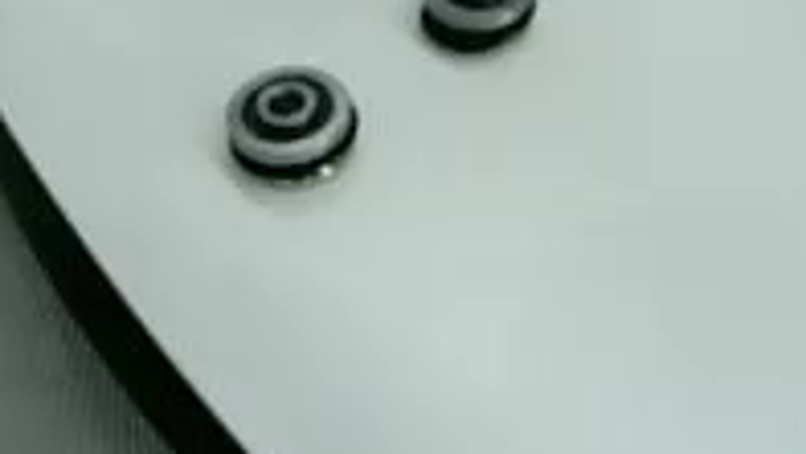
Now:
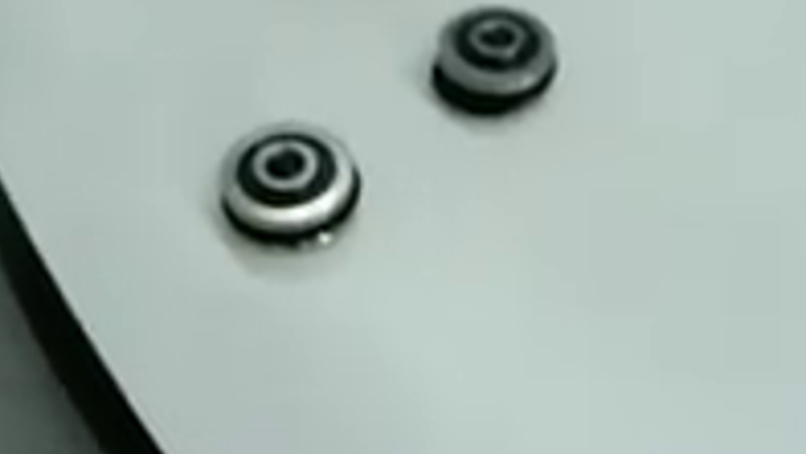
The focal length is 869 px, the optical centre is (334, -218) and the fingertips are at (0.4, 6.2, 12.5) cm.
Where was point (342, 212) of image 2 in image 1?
[341, 145]
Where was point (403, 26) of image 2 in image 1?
out of view
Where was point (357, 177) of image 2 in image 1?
[354, 113]
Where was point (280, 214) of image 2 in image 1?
[283, 149]
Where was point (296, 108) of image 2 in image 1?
[294, 54]
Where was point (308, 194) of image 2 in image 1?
[309, 128]
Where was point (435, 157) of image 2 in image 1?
[426, 94]
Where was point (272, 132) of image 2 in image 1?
[273, 76]
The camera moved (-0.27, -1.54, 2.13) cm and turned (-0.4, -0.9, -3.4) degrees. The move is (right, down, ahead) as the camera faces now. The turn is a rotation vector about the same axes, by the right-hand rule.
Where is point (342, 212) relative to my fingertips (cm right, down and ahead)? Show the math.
Same point in image 1: (341, 145)
Lens distortion: too large to triangulate
Estimated depth ≈ 24.0 cm
Right of the camera ≈ 0.2 cm
Down from the camera ≈ 13.0 cm
Offset = (right, down, depth) - fingertips = (0.2, 13.0, 24.0) - (0.4, 6.2, 12.5) = (-0.2, 6.8, 11.5) cm
Between the fingers? no
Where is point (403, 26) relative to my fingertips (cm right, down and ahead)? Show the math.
Same point in image 1: out of view, so can't triangulate
Estimated depth ≈ 33.4 cm
Right of the camera ≈ 2.7 cm
Down from the camera ≈ 9.7 cm
Offset = (right, down, depth) - fingertips = (2.7, 9.7, 33.4) - (0.4, 6.2, 12.5) = (2.3, 3.5, 20.9) cm
Between the fingers? no
